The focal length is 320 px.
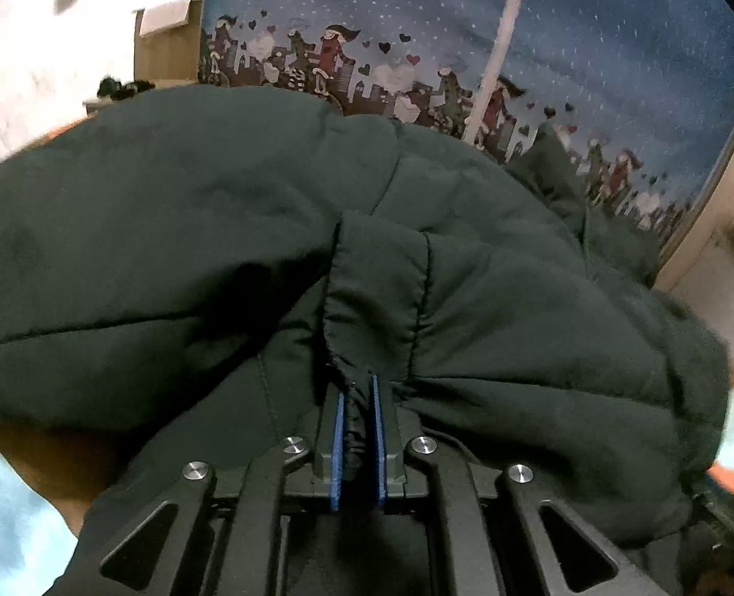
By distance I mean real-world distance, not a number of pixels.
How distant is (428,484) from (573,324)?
117mm

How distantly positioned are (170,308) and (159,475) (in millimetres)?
63

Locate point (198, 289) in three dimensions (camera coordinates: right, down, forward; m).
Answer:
(-0.061, -0.003, 0.104)

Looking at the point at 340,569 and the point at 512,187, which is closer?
the point at 340,569

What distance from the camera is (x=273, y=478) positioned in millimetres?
64

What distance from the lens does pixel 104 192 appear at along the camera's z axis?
102 mm

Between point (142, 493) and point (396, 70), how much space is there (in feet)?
2.45

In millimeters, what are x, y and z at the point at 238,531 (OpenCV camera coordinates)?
(-25, 46, 46)

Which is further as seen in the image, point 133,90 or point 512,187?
point 133,90

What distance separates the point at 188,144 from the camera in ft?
0.42

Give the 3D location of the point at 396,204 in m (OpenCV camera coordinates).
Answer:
(0.017, -0.053, 0.175)

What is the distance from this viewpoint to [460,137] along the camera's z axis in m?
0.62

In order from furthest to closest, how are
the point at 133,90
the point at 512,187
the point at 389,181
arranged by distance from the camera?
the point at 133,90
the point at 512,187
the point at 389,181

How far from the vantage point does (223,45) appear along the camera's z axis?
596mm

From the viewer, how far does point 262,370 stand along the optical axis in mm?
125

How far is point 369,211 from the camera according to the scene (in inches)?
6.46

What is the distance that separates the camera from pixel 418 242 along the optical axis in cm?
14.2

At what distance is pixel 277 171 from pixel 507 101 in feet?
2.07

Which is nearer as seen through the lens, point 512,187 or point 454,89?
point 512,187

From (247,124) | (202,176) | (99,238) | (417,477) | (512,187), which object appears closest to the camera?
(417,477)

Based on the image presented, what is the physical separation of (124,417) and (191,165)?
113mm

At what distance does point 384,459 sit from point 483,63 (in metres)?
0.71

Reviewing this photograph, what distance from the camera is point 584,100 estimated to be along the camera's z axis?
0.47 metres
